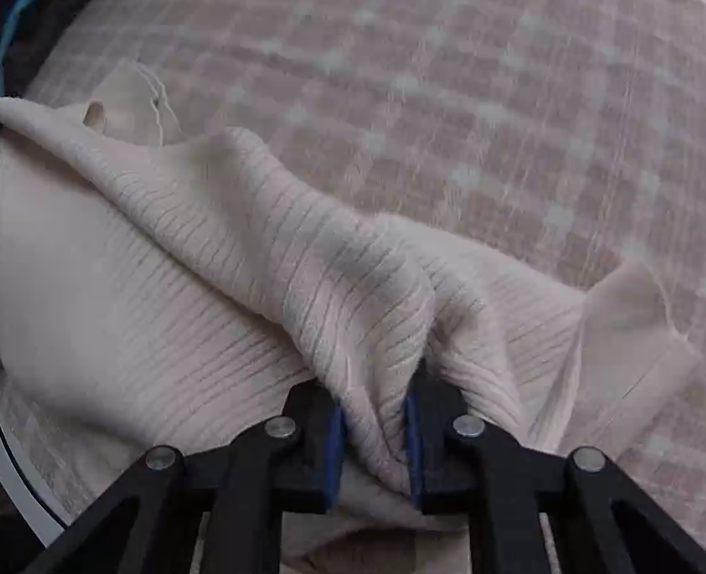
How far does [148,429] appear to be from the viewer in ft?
0.395

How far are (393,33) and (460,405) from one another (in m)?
0.196

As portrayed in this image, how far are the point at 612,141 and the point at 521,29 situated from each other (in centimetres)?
8.3

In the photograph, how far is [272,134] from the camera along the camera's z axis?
0.192 meters

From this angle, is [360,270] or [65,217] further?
[65,217]

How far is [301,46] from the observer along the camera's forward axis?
0.201m

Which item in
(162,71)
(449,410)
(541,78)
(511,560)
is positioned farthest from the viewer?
(162,71)

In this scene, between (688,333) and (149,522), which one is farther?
(688,333)

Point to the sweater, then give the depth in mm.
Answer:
(150,309), 131 mm

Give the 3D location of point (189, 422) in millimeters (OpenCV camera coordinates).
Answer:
(-56, 47, 122)

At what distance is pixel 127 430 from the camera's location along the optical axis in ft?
0.407

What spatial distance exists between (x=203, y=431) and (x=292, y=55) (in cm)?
19.9

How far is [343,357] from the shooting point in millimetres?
100

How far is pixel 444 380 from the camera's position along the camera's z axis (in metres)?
0.097

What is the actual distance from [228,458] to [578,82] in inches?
8.43

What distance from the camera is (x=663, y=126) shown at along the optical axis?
0.471 ft

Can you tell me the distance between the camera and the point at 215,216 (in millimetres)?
128

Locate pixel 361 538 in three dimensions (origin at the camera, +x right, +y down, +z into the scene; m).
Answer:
(0.002, 0.095, 0.128)
